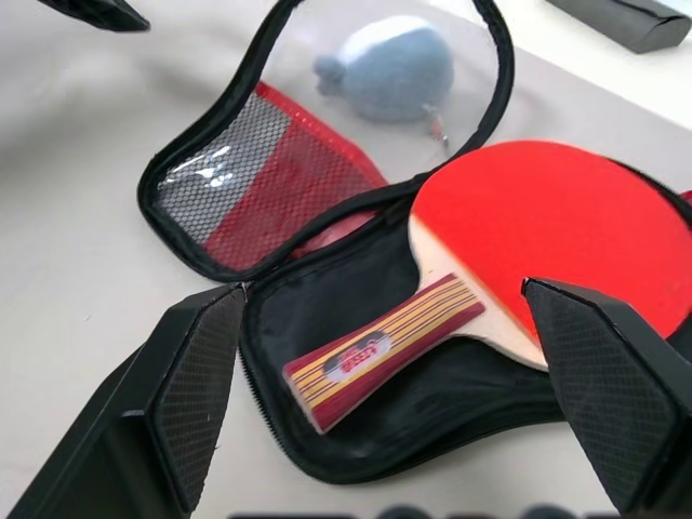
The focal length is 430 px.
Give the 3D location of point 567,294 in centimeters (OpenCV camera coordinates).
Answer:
(4.7, 0.7, 8.7)

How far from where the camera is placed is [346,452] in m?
0.184

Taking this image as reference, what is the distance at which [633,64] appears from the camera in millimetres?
407

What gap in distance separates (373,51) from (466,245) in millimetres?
145

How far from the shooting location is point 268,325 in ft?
0.722

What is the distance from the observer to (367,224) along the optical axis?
25.1 cm

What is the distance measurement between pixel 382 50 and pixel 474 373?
0.212 m

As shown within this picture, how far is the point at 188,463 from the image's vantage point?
0.226 ft

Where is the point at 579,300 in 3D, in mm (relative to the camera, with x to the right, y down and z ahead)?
(46, 8, 83)

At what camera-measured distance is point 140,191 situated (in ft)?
0.866

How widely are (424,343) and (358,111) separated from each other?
0.652 feet

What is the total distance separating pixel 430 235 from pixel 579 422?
16.7 centimetres

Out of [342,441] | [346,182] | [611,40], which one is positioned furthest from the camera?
[611,40]

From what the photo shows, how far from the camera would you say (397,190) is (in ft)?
0.861

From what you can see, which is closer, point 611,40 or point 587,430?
point 587,430

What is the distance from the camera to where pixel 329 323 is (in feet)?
0.723

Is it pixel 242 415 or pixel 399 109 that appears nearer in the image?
pixel 242 415

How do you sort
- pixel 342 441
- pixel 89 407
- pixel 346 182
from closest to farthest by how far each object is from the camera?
pixel 89 407
pixel 342 441
pixel 346 182

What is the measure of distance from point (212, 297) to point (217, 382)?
0.054 ft

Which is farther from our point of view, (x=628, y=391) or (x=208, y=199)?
(x=208, y=199)

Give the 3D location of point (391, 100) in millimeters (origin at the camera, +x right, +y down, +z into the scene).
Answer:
(36, -112, 297)

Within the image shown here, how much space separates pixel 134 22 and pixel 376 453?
1.007 ft

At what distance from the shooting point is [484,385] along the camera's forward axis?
7.89 inches
